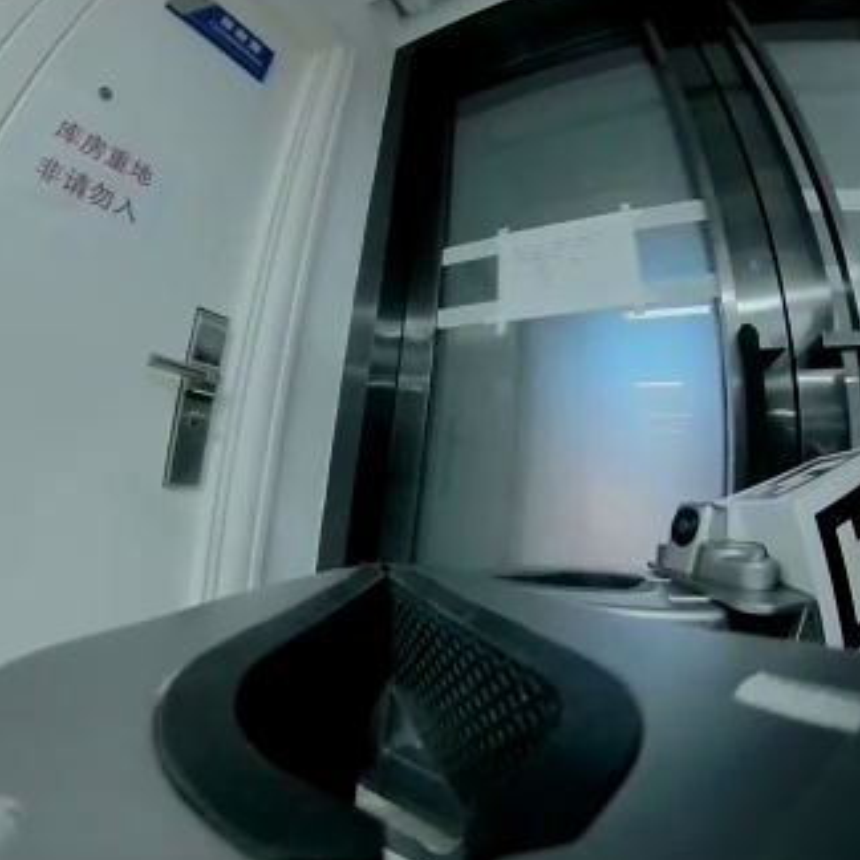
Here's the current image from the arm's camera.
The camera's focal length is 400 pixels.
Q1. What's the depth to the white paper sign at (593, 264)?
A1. approximately 83.1 centimeters

